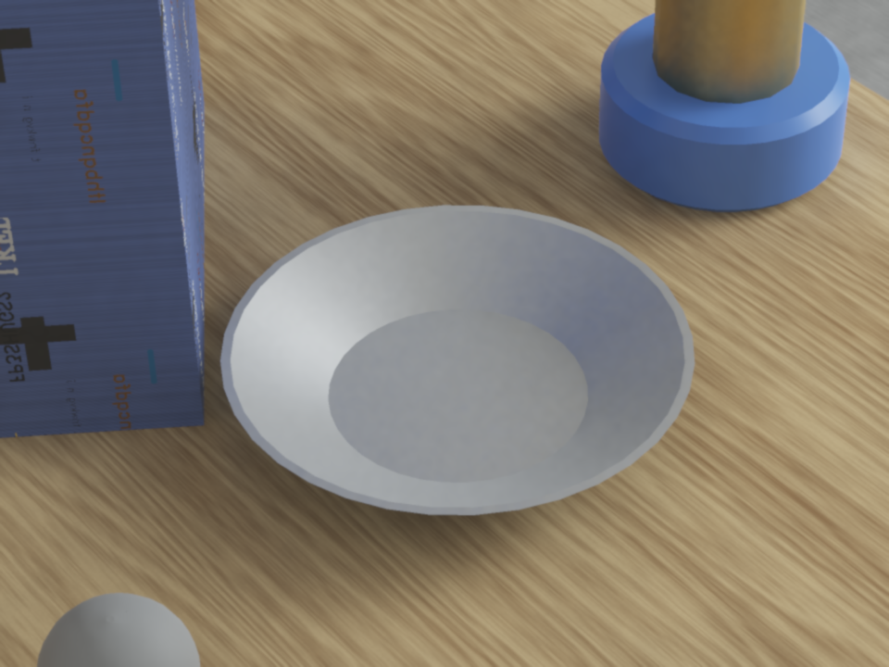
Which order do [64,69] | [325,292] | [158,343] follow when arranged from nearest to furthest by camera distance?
1. [64,69]
2. [158,343]
3. [325,292]

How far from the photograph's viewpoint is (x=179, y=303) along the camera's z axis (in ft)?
2.293

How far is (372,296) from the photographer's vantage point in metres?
0.764

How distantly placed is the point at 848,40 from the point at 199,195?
1.801m

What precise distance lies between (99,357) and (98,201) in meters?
0.058

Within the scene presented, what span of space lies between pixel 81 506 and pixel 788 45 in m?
0.279

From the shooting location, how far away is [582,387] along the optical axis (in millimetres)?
737

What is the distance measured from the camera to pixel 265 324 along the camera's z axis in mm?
741

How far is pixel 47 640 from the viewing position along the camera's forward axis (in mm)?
619

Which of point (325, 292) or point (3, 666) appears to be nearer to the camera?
point (3, 666)

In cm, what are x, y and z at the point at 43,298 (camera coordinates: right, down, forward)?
(-11.6, -1.0, 69.4)

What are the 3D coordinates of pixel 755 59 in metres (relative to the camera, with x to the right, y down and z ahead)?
(0.102, -0.090, 0.788)

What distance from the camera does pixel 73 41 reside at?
638 millimetres

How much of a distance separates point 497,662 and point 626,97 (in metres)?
0.229

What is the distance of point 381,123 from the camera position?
0.852 metres

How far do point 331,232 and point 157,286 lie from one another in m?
0.090

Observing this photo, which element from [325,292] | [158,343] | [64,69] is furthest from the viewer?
[325,292]

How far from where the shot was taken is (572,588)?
0.677 m

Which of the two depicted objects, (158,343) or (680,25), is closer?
(158,343)

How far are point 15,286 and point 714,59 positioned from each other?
246 mm

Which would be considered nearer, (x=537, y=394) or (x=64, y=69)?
(x=64, y=69)

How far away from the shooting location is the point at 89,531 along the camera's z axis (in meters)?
0.698

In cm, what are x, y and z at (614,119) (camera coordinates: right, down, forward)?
(5.8, -7.2, 81.0)
